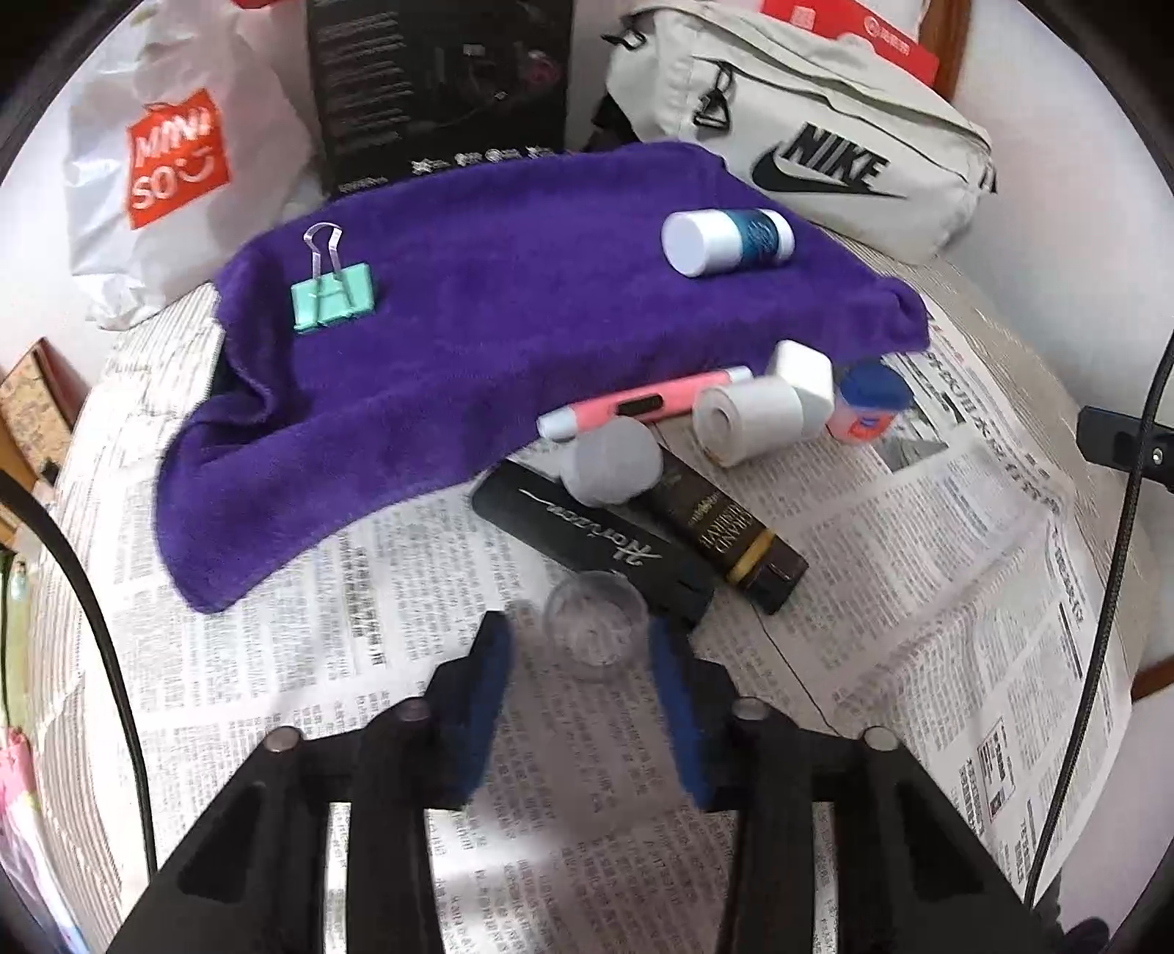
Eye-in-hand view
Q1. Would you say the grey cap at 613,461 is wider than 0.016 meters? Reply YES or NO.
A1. YES

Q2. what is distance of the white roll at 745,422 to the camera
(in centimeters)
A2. I'd estimate 13.9 centimeters.

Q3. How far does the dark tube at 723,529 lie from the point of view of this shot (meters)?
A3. The dark tube at 723,529 sits about 0.137 meters away.

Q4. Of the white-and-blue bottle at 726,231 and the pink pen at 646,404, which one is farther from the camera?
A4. The white-and-blue bottle lies farther out.

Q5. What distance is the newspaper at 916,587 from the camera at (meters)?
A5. 0.136 meters, roughly.

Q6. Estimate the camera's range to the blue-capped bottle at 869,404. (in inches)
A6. 5.9 inches.

